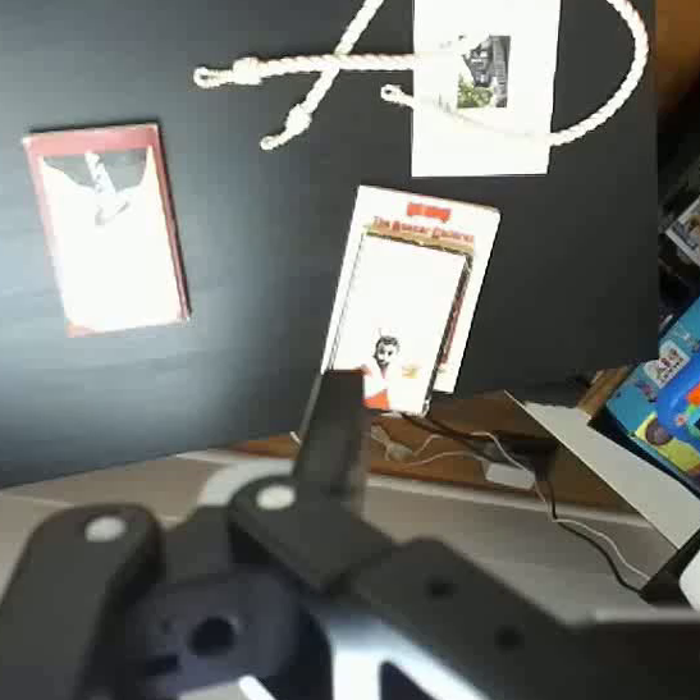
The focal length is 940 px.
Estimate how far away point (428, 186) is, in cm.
87.0
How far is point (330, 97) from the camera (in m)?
0.822
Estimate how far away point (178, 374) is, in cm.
89.9
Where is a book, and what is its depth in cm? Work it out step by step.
Position in the image: (94, 164)
Edge pixels: (89, 129), (125, 329)
Span in pixels = sqrt((125 - 89)**2 + (329 - 129)**2) = 203 px
True span ~ 18.5 cm
Distance from the camera = focal length * true span / span in pixels = 940 * 18.5 / 203 = 85.7 cm
